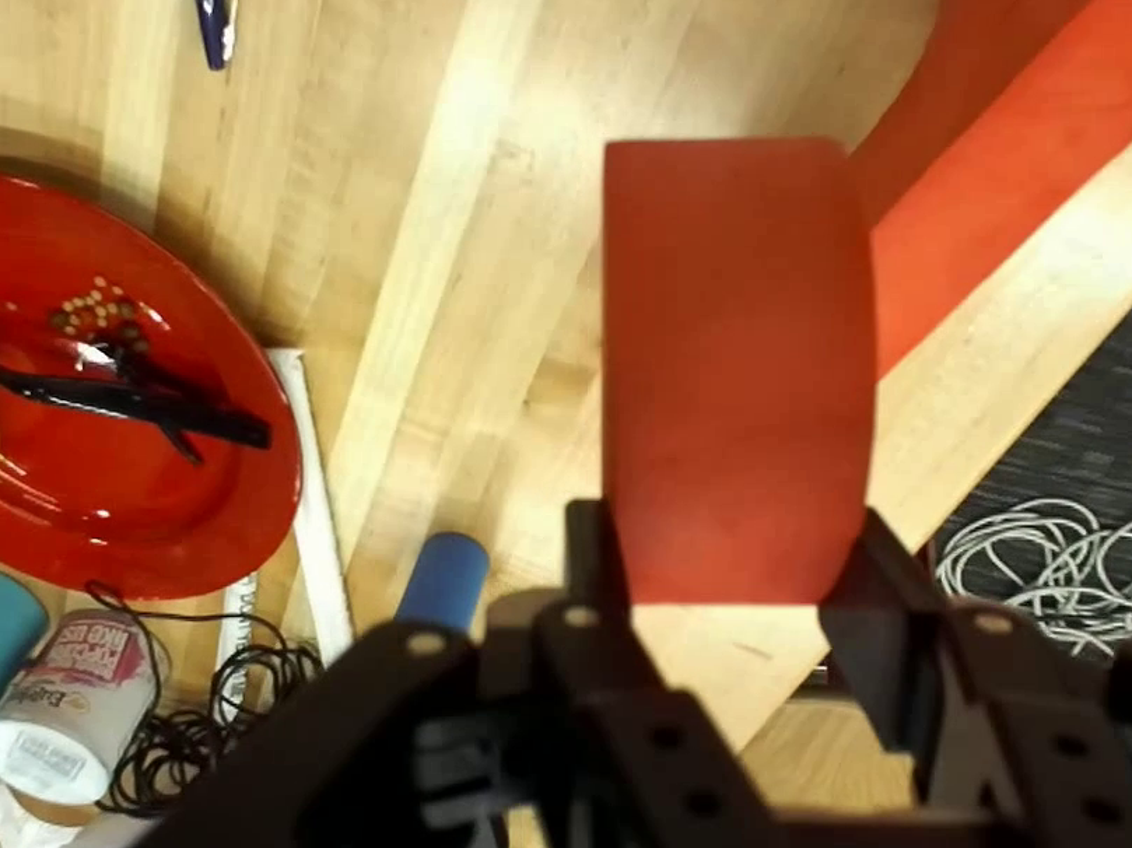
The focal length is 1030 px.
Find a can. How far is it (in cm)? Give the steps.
Pixel: (55, 736)
Opposite edges: (20, 791), (139, 626)
Size in pixels = sqrt((139 - 20)^2 + (791 - 626)^2) = 203 px
Real size ≈ 11.7 cm
Depth = focal length * real size / size in pixels = 1030 * 11.7 / 203 = 59.4 cm
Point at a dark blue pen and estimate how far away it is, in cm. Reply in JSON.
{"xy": [210, 20], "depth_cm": 39.2}
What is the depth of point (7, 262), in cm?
48.0
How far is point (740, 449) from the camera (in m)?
0.15
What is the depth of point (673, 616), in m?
0.56
